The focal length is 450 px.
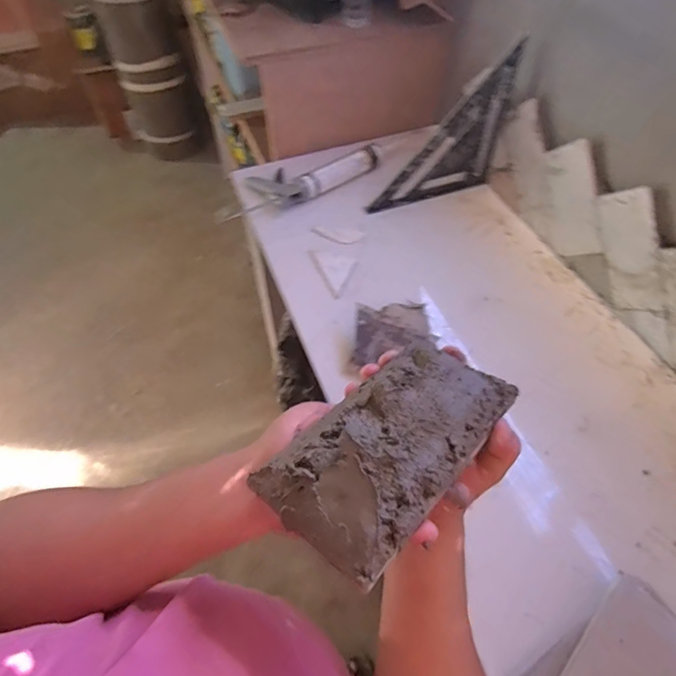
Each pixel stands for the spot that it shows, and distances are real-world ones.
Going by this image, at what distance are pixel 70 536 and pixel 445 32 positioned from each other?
1.179 meters

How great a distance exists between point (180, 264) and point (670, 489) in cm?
202.5

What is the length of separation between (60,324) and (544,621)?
6.809 ft

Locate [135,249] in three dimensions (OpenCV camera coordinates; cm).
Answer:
(-103.5, -45.1, 231.3)

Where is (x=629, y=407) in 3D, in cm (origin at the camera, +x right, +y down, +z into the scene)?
(45.0, 10.7, 70.0)

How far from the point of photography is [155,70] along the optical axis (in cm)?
228.8

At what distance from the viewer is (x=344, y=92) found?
104.0cm

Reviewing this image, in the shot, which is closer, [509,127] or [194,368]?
[509,127]

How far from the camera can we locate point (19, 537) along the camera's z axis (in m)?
0.312

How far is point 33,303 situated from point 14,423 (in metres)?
0.673

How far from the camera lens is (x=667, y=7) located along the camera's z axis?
2.031 feet

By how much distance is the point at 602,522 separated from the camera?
0.598 meters

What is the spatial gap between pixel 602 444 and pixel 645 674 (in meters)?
0.285

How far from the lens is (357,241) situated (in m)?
0.935

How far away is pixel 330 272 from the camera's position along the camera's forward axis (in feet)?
2.875

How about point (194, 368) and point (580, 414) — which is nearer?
point (580, 414)

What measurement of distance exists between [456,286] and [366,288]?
17.1 cm

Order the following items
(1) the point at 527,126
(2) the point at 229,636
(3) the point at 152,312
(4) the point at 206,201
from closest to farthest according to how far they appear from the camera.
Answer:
(2) the point at 229,636 < (1) the point at 527,126 < (3) the point at 152,312 < (4) the point at 206,201

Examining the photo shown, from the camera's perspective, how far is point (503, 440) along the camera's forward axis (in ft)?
1.090

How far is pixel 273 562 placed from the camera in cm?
134.8

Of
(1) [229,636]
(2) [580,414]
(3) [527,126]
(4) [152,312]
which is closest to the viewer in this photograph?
(1) [229,636]

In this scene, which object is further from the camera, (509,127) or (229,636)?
(509,127)

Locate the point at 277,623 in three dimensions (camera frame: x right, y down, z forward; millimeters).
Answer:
(-45, 214, 339)
